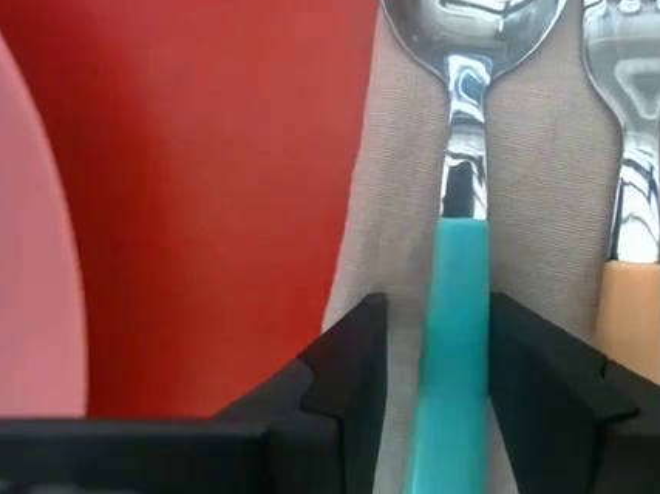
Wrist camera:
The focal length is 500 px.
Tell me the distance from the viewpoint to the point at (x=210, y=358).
around 11.6 cm
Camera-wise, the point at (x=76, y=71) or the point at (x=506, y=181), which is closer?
the point at (x=506, y=181)
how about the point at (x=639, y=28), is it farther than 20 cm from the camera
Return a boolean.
false
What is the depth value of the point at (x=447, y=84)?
around 9.5 cm
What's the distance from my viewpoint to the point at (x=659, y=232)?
around 8.7 cm
